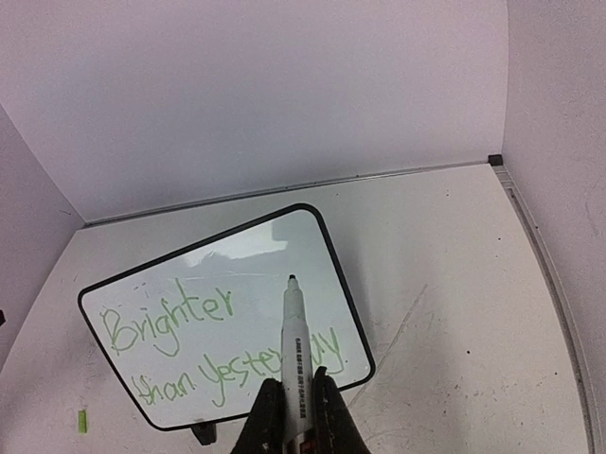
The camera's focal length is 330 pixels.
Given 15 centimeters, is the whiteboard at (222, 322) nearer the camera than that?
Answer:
No
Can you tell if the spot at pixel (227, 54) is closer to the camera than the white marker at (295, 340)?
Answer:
No
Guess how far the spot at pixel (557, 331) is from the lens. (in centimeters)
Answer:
That's 30.5 centimeters.
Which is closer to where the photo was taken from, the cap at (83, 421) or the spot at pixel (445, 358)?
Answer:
The spot at pixel (445, 358) is in front.
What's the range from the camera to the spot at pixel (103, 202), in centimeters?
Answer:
Close to 84.0 centimeters.
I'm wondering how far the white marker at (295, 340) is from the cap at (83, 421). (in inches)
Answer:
Roughly 21.3 inches in a straight line.
